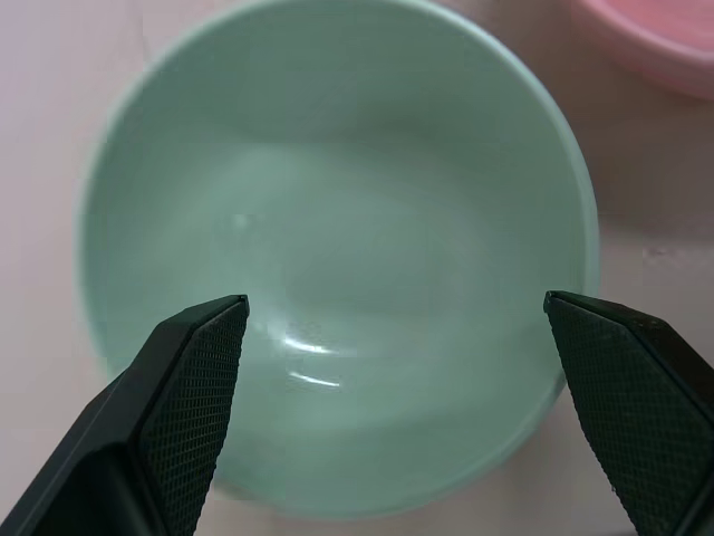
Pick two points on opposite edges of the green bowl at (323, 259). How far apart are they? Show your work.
Actual size ≈ 15.0 cm
Edge pixels: (80, 259), (598, 259)
Apparent size = 598 - 80 = 518 px
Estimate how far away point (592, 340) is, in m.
0.08
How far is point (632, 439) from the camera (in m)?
0.07
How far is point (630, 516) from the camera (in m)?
0.07
